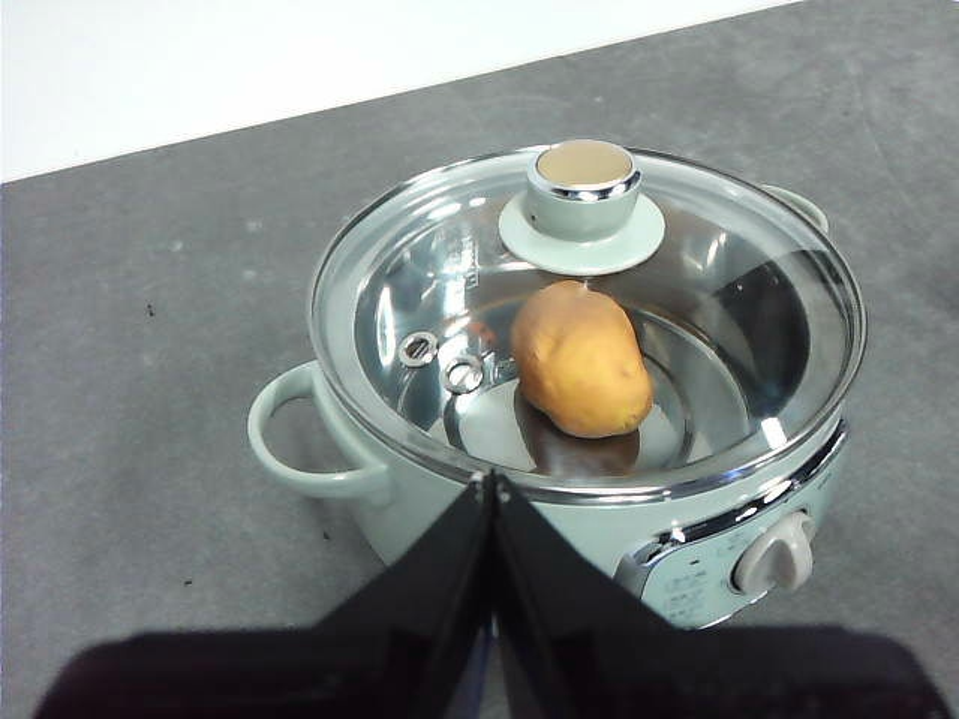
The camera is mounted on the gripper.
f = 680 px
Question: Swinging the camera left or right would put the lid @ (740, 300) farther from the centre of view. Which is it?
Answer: left

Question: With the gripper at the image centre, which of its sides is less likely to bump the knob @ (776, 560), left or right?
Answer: left

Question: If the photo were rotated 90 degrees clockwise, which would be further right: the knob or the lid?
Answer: the lid

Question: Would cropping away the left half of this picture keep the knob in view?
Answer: yes

